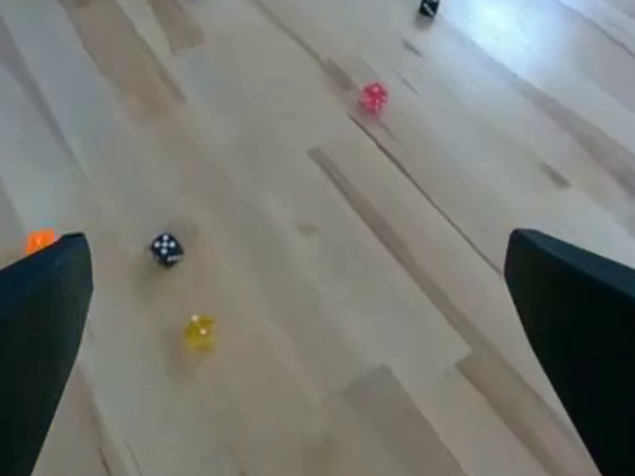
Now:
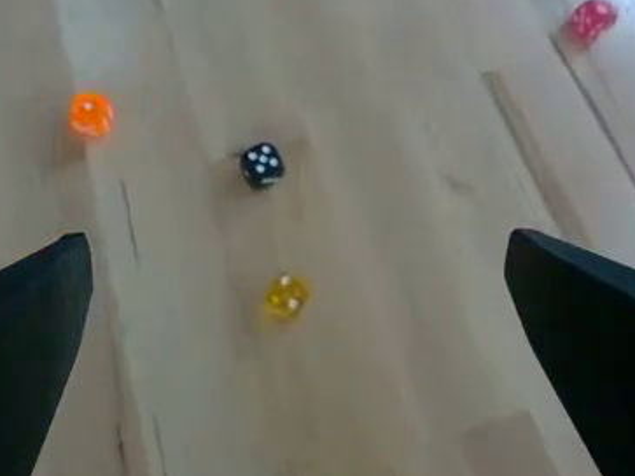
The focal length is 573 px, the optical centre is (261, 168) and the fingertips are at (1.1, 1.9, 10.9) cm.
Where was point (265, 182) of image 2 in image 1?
[170, 260]
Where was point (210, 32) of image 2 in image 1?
[115, 171]
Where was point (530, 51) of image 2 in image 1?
[339, 129]
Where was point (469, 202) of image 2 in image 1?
[317, 238]
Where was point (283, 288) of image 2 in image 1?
[196, 324]
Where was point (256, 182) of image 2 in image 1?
[164, 262]
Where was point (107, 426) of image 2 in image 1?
[92, 451]
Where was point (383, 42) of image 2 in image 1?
[236, 149]
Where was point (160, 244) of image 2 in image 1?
[106, 321]
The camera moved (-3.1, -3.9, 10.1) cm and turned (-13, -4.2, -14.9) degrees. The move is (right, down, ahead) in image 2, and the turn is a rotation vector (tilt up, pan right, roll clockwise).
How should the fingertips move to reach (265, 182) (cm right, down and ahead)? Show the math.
In image 1: (170, 260)
Lens distortion: small
Without the rotation = (170, 260) rotated by (13, 4.2, 14.9) degrees = (209, 110)
Parallax in y = 110 - 182 = -72 px
Pixels from centre = 110 - 168 = -58 px
Depth = (focal length · move down - pixels from centre · move ahead) / parallax = (573 · (-3.9) - (-58) · 10.1) / (-72) = (-2234.7 - (-585.8)) / (-72) = -1648.9 / (-72) = 22.9 cm
Right of the camera = (x - centre x) · depth / focal length = (265 - 261) · 22.9 / 573 = 0.2 cm
Down from the camera = (y - centre y) · depth / focal length = (182 - 168) · 22.9 / 573 = 0.6 cm
From the fingertips = (right, down, depth) - fingertips = (0.2, 0.6, 22.9) - (1.1, 1.9, 10.9) = (-0.9, -1.3, 12.0) cm
If I closed now, would that point be between the fingertips? no
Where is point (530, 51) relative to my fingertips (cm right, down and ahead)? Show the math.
In image 1: (339, 129)
Lens distortion: small
Without the rotation = (339, 129) rotated by (13, 4.2, 14.9) degrees = (411, 23)
Parallax in x = 411 - 530 = -119 px
Pixels from centre = 411 - 261 = 150 px
Depth = (focal length · move right - pixels from centre · move ahead) / parallax = (573 · (-3.1) - 150 · 10.1) / (-119) = (-1776.3 - 1515) / (-119) = -3291.3 / (-119) = 27.7 cm
Right of the camera = (x - centre x) · depth / focal length = (530 - 261) · 27.7 / 573 = 13.0 cm
Down from the camera = (y - centre y) · depth / focal length = (51 - 168) · 27.7 / 573 = -5.7 cm
From the fingertips = (right, down, depth) - fingertips = (13.0, -5.7, 27.7) - (1.1, 1.9, 10.9) = (11.9, -7.6, 16.8) cm
If I closed now, would that point be between the fingertips? no
